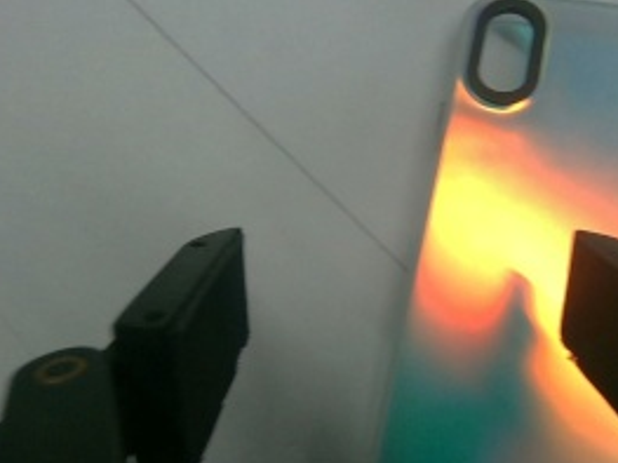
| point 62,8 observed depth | 0.17 metres |
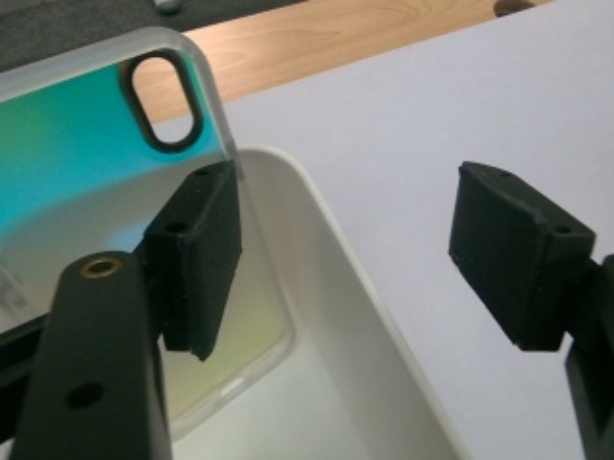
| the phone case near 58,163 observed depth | 0.11 metres |
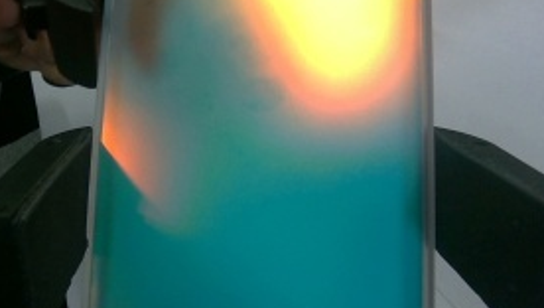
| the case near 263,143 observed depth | 0.08 metres |
